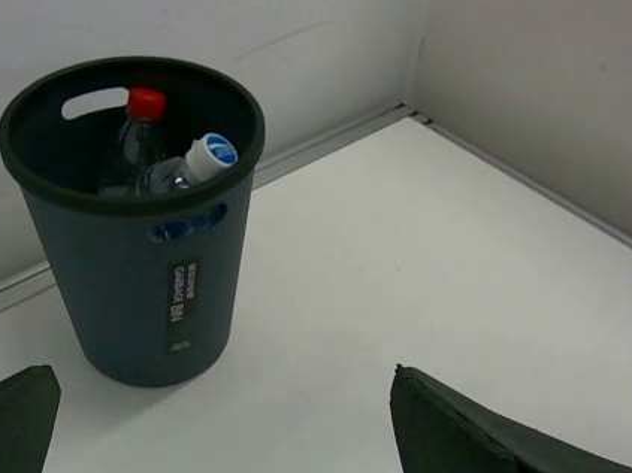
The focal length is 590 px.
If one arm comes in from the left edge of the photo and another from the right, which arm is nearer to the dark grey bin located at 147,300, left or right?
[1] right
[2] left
2
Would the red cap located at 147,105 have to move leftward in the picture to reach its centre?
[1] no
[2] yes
1
